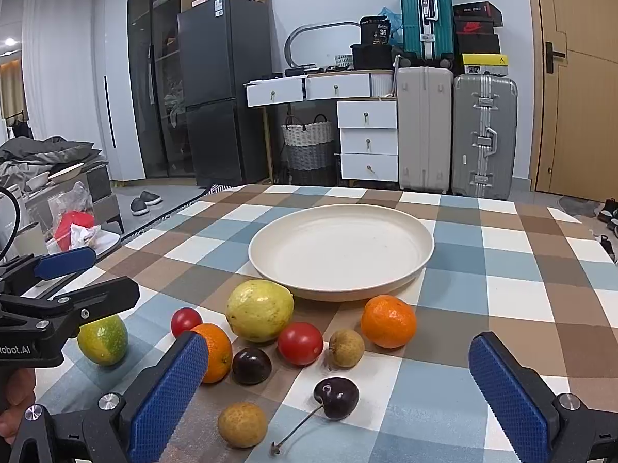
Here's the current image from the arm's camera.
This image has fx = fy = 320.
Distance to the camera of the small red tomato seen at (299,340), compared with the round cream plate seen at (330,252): closer.
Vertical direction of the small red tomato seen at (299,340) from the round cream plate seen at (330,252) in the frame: down
